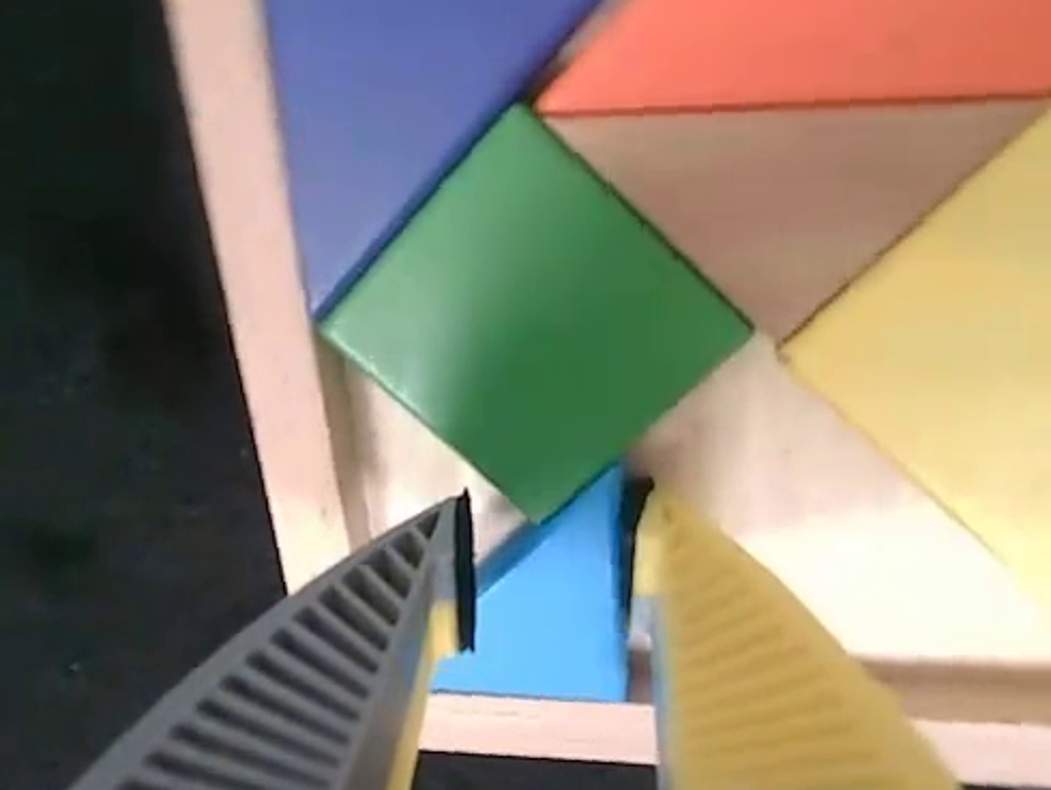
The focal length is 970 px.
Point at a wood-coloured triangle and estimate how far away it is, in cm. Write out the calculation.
Pixel: (798, 200)
Edges: (799, 110), (808, 316)
Size in the image = √((808 - 799)² + (316 - 110)²) = 206 px
True size ≈ 2.3 cm
Distance = focal length × true size / size in the image = 970 × 2.3 / 206 = 10.8 cm
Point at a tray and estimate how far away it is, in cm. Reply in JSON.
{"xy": [209, 93], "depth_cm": 10.6}
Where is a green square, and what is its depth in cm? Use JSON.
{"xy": [537, 318], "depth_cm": 11.3}
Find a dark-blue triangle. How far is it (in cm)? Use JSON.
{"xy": [436, 7], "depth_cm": 10.3}
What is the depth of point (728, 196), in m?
0.11
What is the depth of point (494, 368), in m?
0.12
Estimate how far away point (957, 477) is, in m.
0.11
